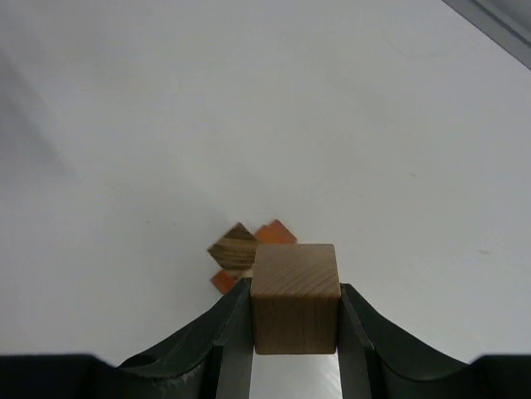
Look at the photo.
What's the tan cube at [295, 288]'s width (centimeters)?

That'd be about 3 centimetres.

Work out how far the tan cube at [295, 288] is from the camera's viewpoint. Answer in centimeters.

Approximately 13 centimetres.

